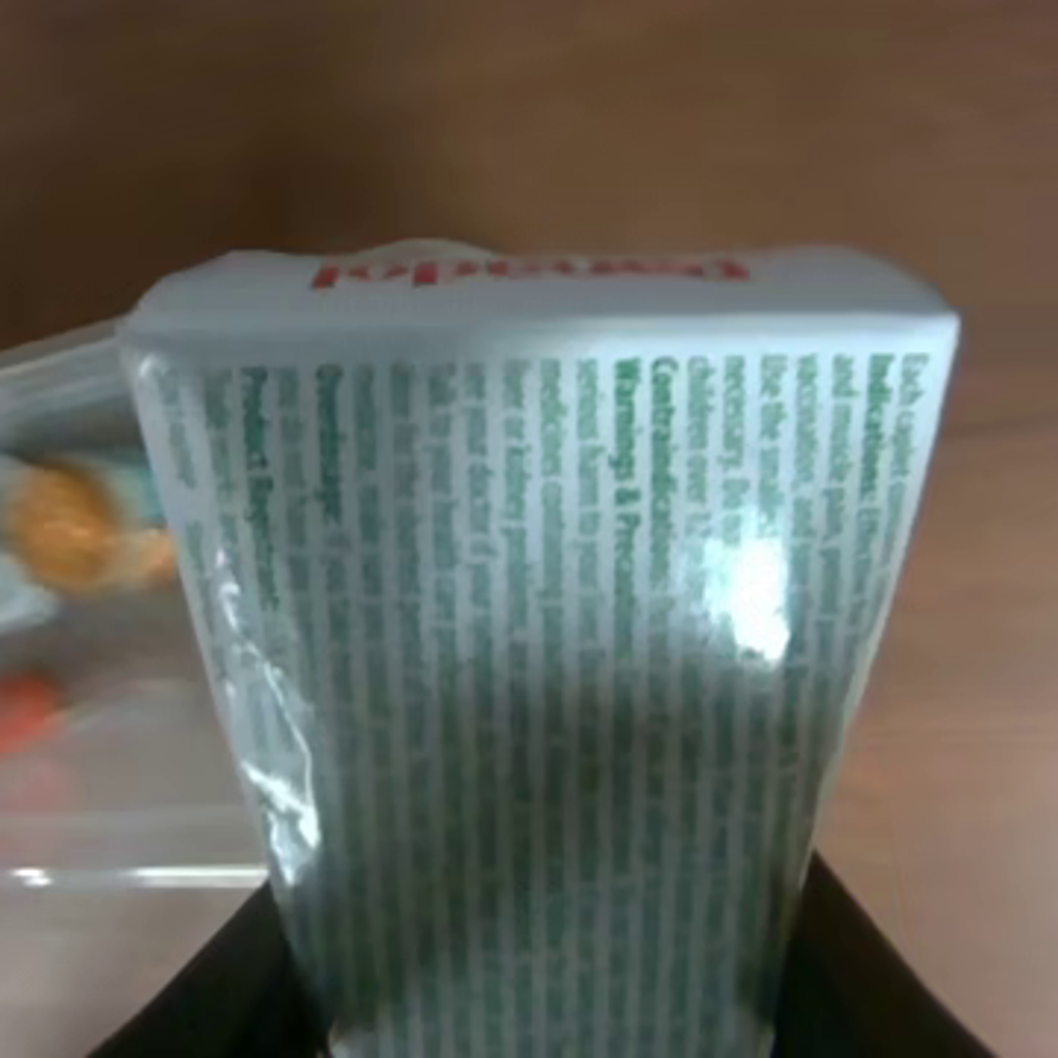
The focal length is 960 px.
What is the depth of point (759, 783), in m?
0.068
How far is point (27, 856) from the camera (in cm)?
39.5
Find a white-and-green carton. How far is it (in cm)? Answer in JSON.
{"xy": [545, 471], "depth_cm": 5.9}
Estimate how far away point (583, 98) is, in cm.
27.1
